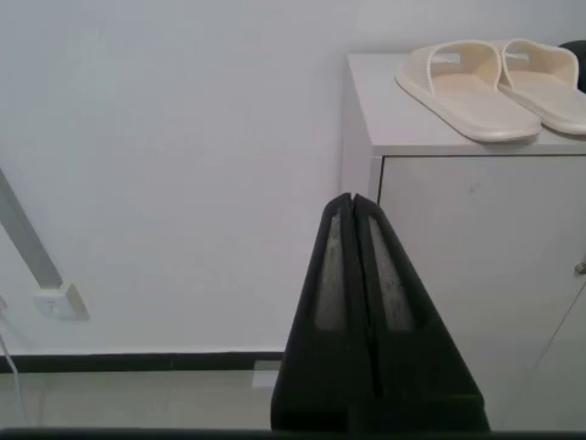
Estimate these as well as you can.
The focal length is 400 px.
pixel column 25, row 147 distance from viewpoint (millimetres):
706
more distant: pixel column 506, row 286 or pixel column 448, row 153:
pixel column 506, row 286
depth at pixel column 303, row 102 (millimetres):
652
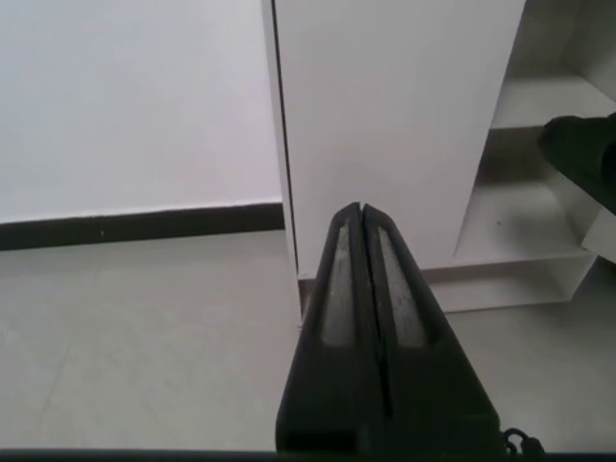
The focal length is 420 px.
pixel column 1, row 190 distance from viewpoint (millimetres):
867
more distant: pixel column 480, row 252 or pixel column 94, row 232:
pixel column 94, row 232
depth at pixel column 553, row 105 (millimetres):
646
